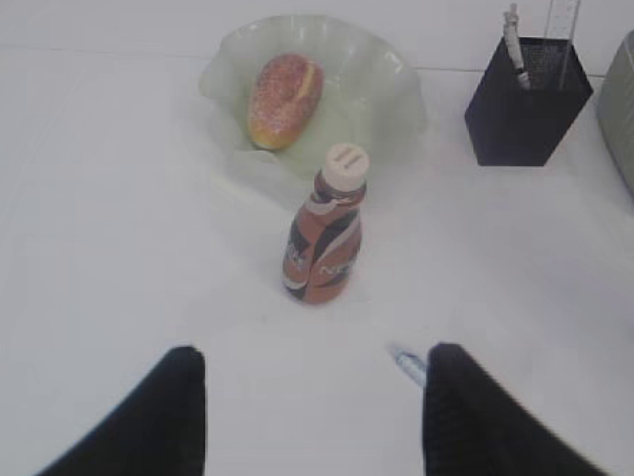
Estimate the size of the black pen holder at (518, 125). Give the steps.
Actual size: about 12.9 cm
Edges: (499, 164), (559, 40)
Size in pixels = sqrt((559 - 499)^2 + (164 - 40)^2) = 138 px
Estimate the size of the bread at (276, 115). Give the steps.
Actual size: about 9.9 cm
Edges: (263, 148), (302, 56)
Size in pixels = sqrt((302 - 263)^2 + (148 - 56)^2) = 100 px
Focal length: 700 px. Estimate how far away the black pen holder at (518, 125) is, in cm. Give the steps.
Distance = focal length * actual size / size in pixels = 700 * 12.9 / 138 = 65.4 cm
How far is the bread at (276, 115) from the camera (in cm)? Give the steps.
Distance = focal length * actual size / size in pixels = 700 * 9.9 / 100 = 69.3 cm
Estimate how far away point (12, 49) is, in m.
0.723
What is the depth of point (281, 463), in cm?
52.0
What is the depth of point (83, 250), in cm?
60.1
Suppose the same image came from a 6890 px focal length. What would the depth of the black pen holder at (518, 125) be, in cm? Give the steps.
Distance = focal length * actual size / size in pixels = 6890 * 12.9 / 138 = 644.1 cm
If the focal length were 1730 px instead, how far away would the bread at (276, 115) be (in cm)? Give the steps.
Distance = focal length * actual size / size in pixels = 1730 * 9.9 / 100 = 171.3 cm
